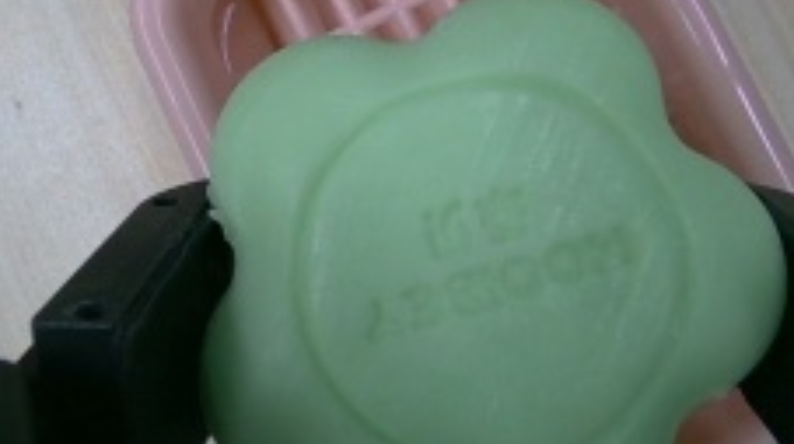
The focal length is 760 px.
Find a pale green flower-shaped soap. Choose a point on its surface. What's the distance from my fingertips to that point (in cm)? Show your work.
Where the fingertips would meet: at (461, 215), depth ≈ 11.2 cm
Pale green flower-shaped soap: at (508, 291), depth ≈ 7.0 cm
Forward = object depth − fingertip depth = 7.0 − 11.2 = -4.2 cm
Right of the fingertips ≈ 0.1 cm
Down from the fingertips ≈ 0.5 cm
Straight-line distance = √(forward² + right² + down²) = √((-4.2)² + 0.1² + 0.5²) = 4.2 cm
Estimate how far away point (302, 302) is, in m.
0.072
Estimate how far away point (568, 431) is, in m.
0.070
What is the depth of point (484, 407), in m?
0.070
